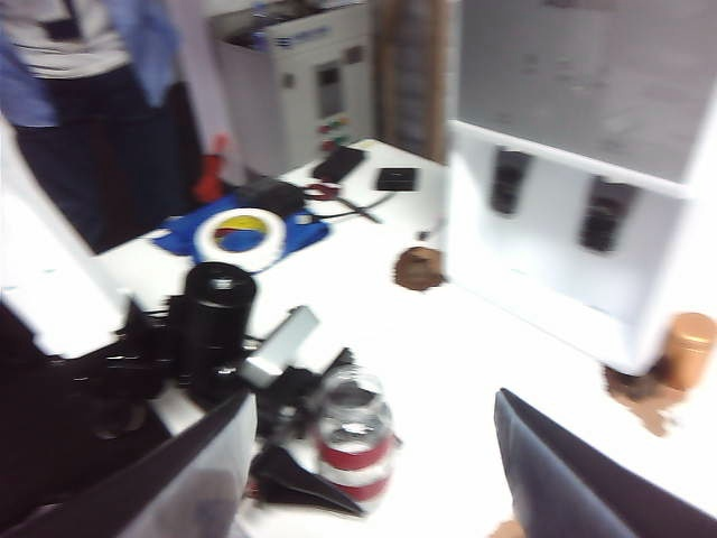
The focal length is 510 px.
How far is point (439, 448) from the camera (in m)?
0.475
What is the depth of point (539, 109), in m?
0.436
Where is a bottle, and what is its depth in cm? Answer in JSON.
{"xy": [354, 426], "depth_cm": 37.2}
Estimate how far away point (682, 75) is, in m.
0.347
